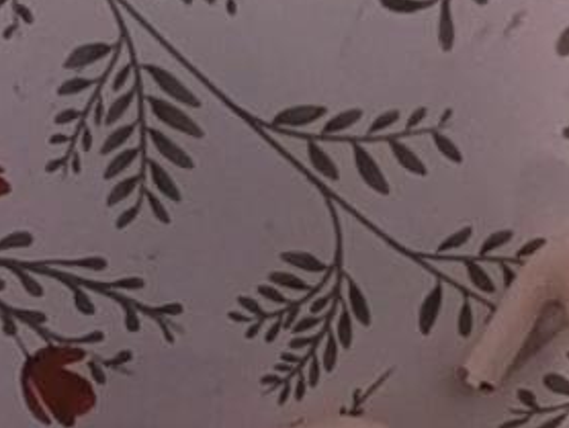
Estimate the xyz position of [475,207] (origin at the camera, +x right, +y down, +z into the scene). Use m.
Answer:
(0.029, -0.001, 0.104)

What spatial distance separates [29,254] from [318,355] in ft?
0.149

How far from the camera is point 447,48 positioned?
10.3 centimetres

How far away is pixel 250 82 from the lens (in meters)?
0.101

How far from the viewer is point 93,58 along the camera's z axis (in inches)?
3.92

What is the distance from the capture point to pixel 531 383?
4.14 inches

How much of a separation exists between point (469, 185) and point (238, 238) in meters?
0.036

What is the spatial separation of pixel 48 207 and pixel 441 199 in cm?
5.9

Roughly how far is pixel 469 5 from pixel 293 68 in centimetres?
3.0

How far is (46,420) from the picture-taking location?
0.331 feet

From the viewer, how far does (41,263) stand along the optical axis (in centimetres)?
10.0

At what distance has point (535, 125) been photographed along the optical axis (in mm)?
104

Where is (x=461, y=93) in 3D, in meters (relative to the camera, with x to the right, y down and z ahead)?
(0.027, -0.018, 0.103)

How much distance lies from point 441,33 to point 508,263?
0.037m

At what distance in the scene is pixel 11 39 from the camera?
0.099 m

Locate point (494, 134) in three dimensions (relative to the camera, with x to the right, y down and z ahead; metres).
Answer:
(0.032, -0.012, 0.104)

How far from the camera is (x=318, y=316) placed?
0.103 meters
